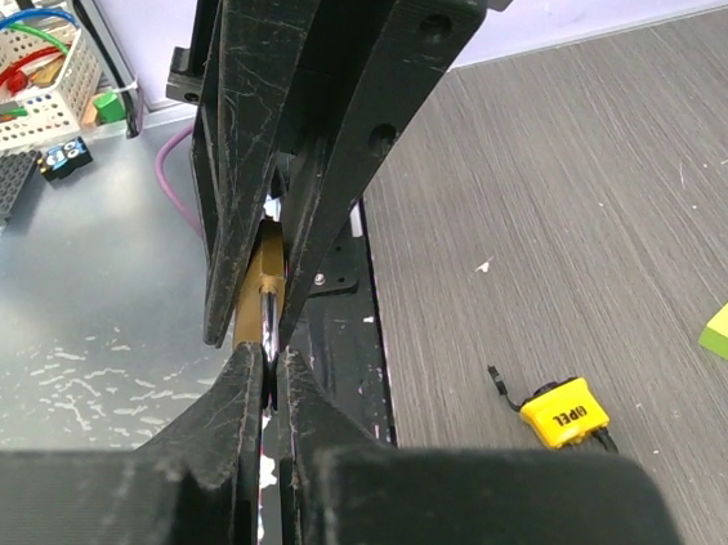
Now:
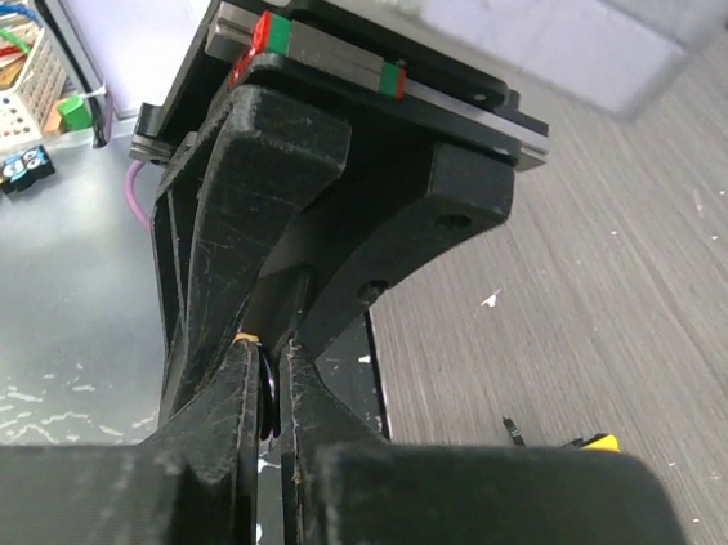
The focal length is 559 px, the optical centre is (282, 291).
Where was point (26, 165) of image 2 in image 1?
[66, 155]
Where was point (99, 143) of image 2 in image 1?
[132, 134]
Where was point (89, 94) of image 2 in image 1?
[122, 89]
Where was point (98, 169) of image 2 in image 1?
[131, 157]
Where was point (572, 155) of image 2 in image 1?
[566, 133]
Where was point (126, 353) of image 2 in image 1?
[158, 318]
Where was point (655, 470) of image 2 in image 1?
[623, 410]
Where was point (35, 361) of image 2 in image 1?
[78, 326]
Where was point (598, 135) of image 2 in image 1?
[592, 115]
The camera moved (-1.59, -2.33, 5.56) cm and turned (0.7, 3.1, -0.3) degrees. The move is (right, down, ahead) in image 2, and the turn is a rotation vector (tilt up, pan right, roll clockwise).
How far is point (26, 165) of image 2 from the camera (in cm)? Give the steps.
Match in image 1: (66, 155)
Lens distortion: small
Corrected for the turn = (66, 155) rotated by (-0.7, -3.1, 0.3) degrees = (32, 158)
Disparity in y = 158 - 165 = -7 px, too small to triangulate
Depth ≈ 69.4 cm
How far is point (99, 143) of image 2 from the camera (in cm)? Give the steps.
Match in image 1: (132, 134)
Lens distortion: small
Corrected for the turn = (132, 134) rotated by (-0.7, -3.1, 0.3) degrees = (100, 138)
Disparity in y = 138 - 143 = -5 px, too small to triangulate
Depth ≈ 72.2 cm
